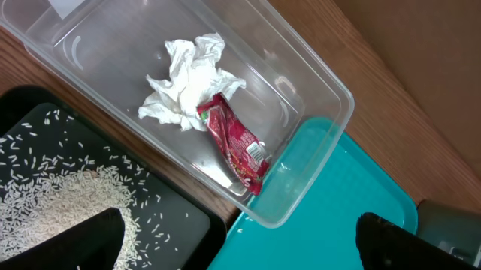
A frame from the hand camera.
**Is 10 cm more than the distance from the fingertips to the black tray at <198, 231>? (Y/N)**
N

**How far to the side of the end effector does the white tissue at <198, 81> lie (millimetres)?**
Probably 49 mm to the left.

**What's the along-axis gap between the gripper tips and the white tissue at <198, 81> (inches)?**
8 in along the approach axis.

